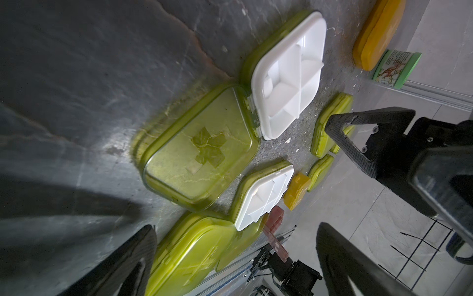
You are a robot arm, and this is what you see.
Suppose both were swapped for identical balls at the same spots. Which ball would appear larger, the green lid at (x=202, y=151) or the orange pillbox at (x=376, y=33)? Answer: the green lid
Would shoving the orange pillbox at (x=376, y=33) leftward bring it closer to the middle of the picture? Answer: yes
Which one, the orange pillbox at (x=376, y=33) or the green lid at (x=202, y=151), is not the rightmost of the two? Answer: the green lid
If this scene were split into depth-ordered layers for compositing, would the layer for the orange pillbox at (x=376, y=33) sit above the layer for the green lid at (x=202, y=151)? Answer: no
